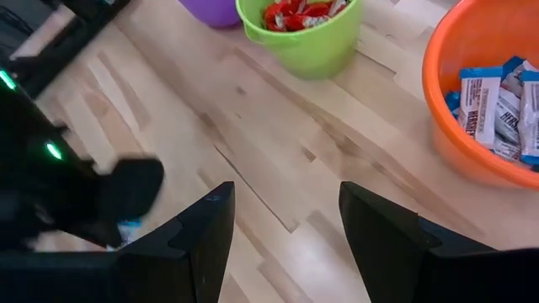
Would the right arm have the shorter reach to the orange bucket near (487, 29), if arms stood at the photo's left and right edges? yes
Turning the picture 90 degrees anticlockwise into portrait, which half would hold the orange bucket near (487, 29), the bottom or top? top
